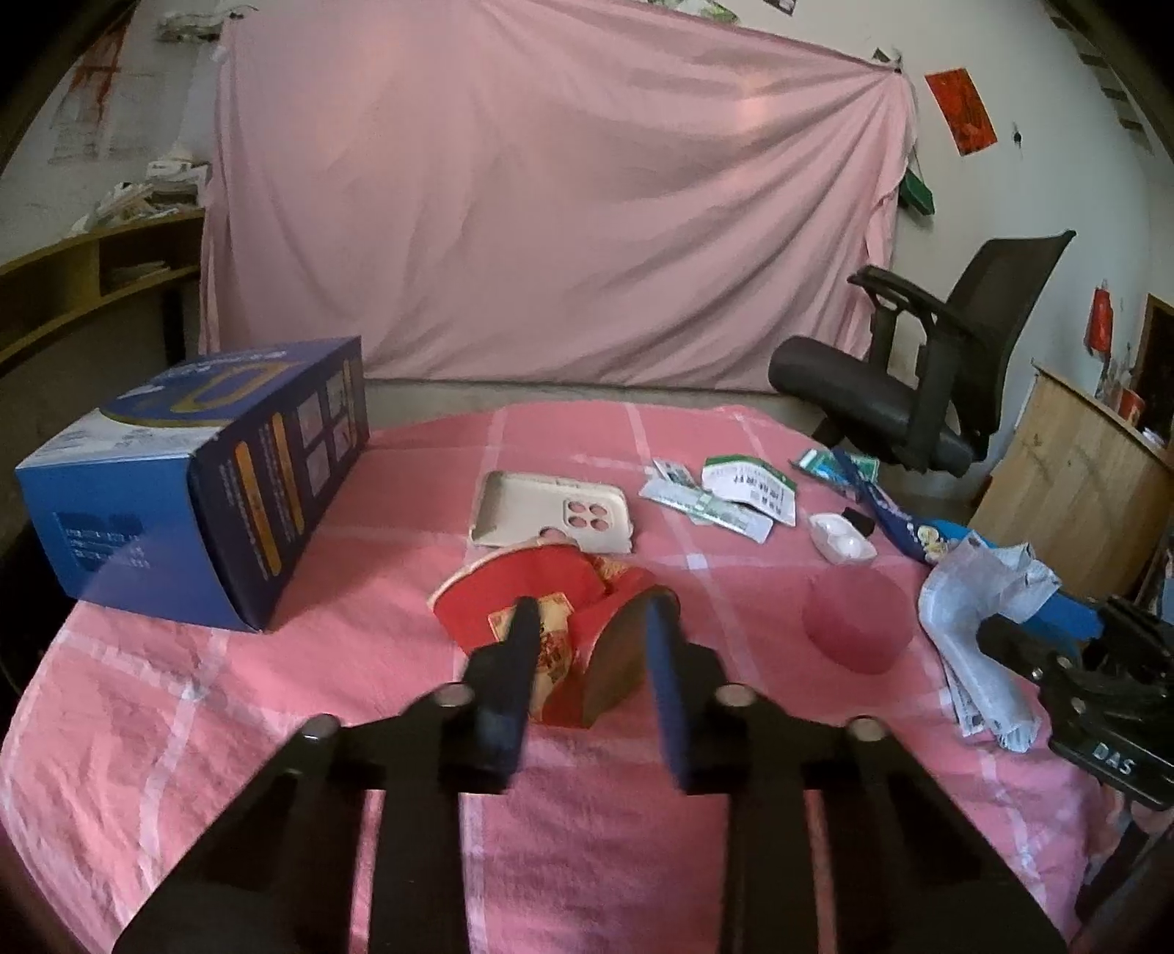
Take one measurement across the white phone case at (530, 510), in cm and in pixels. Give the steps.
True size ≈ 7.9 cm
Edges: (473, 508), (630, 516)
Size in the image = √((630 − 473)² + (516 − 508)²) = 157 px
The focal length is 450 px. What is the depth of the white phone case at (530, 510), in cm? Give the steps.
Depth = focal length × true size ÷ size in the image = 450 × 7.9 ÷ 157 = 22.6 cm
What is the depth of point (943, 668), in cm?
15.7
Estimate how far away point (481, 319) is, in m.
1.021
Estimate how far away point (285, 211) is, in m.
0.738
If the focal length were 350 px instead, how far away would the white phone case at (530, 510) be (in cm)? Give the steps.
Depth = focal length × true size ÷ size in the image = 350 × 7.9 ÷ 157 = 17.6 cm
